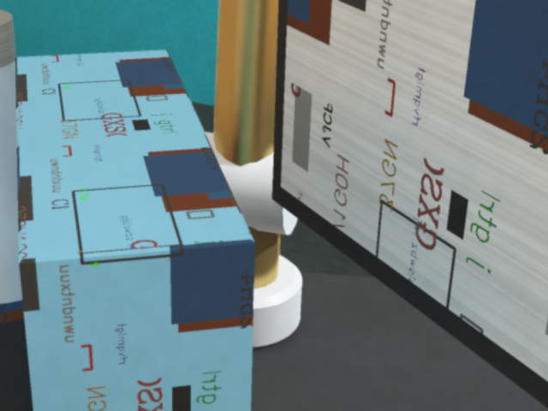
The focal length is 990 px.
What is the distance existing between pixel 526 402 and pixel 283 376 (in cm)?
13.6

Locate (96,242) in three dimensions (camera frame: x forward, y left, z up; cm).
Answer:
(24.9, 4.5, -0.9)

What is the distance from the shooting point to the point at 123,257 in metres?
0.246

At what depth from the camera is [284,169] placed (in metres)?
0.494

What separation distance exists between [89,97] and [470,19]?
13.8 centimetres

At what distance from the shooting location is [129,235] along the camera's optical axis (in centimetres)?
25.3

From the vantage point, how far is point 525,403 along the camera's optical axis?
0.557m

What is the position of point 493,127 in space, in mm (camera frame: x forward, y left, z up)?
(358, -79, 28)

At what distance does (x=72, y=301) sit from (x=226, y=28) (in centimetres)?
31.1

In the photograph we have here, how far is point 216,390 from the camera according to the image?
10.70 inches

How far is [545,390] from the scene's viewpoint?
1.200 feet

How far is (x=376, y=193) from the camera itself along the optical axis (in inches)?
16.94

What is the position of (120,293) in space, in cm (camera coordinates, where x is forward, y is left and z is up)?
(25.1, 3.9, -2.2)

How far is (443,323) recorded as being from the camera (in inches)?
16.12

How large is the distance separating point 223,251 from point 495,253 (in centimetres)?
15.3

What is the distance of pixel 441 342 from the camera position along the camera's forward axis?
60.8 cm

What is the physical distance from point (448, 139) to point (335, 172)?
84mm
